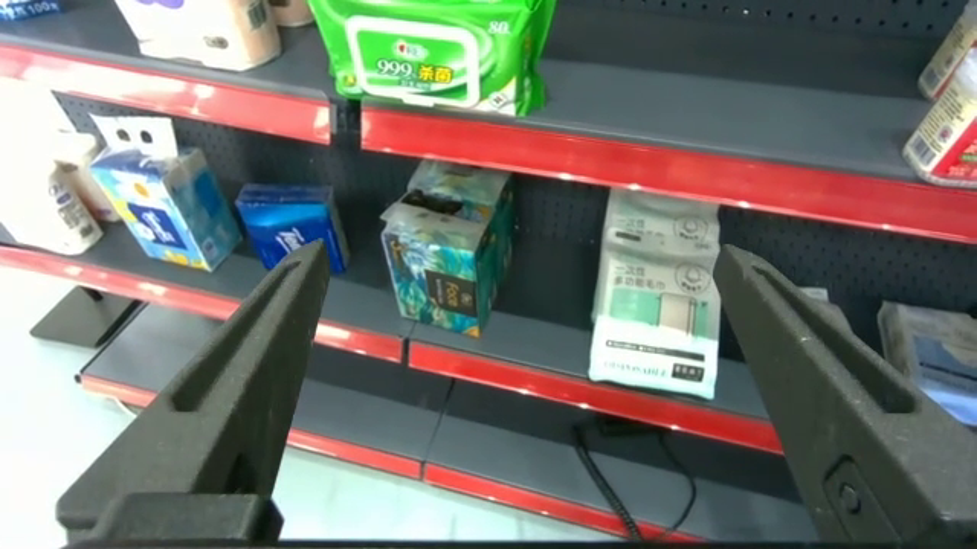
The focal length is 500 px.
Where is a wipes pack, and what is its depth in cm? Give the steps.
Location: (435, 52)
Edge pixels: (328, 58), (541, 58)
Span in pixels = 541 - 328 = 213 px
Real span ≈ 19.0 cm
Distance = focal length · real span / span in pixels = 500 · 19.0 / 213 = 44.6 cm
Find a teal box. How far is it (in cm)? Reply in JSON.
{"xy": [448, 252], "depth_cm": 65.3}
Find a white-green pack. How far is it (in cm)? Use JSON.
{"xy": [657, 305], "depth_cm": 72.7}
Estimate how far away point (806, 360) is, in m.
0.089
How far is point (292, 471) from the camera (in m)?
1.151
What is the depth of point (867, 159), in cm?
41.9
